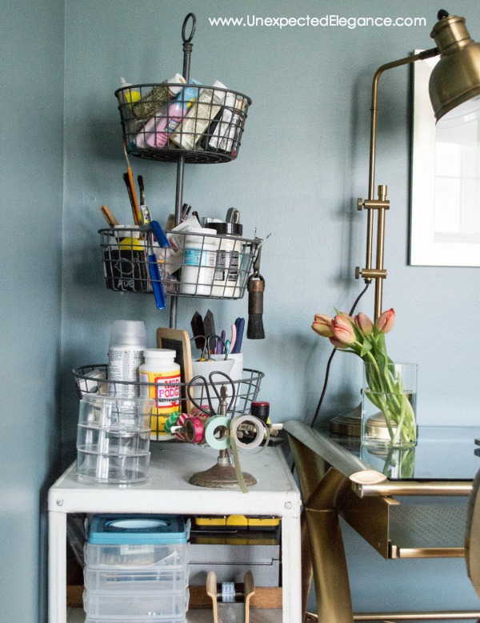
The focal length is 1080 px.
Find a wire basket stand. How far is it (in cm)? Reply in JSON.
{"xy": [180, 147], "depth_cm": 187.7}
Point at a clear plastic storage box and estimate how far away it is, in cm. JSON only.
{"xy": [135, 604], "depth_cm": 173.4}
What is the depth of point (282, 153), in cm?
213.9
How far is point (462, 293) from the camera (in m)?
2.17
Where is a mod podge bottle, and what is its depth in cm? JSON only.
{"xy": [162, 388], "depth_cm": 182.4}
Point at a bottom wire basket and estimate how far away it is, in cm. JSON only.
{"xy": [170, 391], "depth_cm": 182.6}
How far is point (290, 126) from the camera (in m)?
2.14
